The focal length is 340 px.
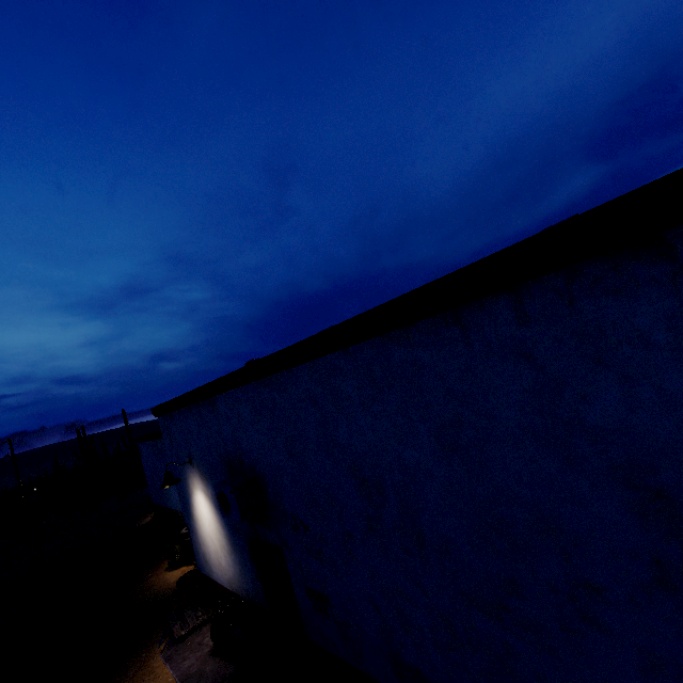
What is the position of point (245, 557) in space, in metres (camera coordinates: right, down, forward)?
(-1.80, 4.07, 6.43)

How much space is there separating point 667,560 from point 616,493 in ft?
1.39

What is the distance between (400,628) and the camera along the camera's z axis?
3783mm

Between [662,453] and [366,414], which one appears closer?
[662,453]

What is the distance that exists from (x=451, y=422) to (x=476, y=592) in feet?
5.12

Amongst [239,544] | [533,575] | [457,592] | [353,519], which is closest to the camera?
[533,575]

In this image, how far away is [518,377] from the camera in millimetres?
2482

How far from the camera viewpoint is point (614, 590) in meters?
2.28

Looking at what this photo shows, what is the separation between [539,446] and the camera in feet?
8.06

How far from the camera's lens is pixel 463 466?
2910 millimetres

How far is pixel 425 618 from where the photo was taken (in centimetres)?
350

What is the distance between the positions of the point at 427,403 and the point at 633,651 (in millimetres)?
2051

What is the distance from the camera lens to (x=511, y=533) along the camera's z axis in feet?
8.89

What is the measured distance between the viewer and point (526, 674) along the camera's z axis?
9.25ft

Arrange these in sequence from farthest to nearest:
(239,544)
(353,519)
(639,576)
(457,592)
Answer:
(239,544) > (353,519) > (457,592) > (639,576)

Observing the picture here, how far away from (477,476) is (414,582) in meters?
1.57

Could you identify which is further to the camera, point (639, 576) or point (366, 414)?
point (366, 414)

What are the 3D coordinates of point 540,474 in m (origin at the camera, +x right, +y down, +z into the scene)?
(1.45, 0.97, 2.48)

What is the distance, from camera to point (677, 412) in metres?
1.92

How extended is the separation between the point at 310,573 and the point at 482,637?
8.66ft

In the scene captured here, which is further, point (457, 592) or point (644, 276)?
point (457, 592)

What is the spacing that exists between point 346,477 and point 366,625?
1928mm

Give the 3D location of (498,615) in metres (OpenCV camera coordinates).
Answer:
(1.34, 2.33, 2.91)
